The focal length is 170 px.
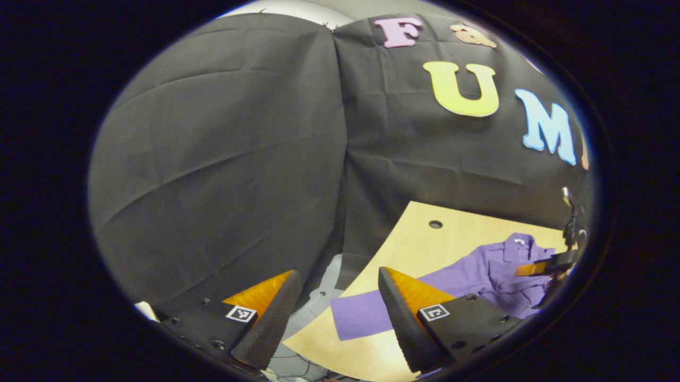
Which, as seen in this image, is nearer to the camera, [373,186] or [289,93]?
[289,93]

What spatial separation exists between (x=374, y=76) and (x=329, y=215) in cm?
99.3

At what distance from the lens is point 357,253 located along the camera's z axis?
1266mm

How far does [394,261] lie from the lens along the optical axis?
0.47 metres

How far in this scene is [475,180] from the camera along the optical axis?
2.013 ft

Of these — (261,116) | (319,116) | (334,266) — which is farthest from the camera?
(334,266)

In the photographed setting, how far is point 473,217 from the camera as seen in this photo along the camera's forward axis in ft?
2.08

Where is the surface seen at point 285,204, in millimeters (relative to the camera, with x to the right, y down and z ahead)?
(-255, 48, 764)

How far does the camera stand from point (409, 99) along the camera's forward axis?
67.9 centimetres

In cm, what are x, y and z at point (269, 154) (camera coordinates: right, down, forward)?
(-30.3, -19.8, 66.0)

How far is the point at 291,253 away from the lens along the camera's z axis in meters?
0.82

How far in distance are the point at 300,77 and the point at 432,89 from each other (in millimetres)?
673

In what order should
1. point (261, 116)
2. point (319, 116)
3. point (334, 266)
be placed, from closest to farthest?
point (261, 116)
point (319, 116)
point (334, 266)

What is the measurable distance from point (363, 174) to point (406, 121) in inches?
17.37

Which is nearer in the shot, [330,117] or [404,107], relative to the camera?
[404,107]

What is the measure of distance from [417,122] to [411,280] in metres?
0.84

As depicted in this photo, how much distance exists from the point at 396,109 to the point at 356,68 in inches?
16.42

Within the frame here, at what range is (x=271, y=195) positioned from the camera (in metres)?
0.70

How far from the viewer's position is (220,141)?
480 millimetres

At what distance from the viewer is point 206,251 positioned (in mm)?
470

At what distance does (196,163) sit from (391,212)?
39.73 inches

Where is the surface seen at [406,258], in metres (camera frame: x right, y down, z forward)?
(0.210, 0.225, 0.475)

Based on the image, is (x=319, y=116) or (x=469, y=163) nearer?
(x=469, y=163)
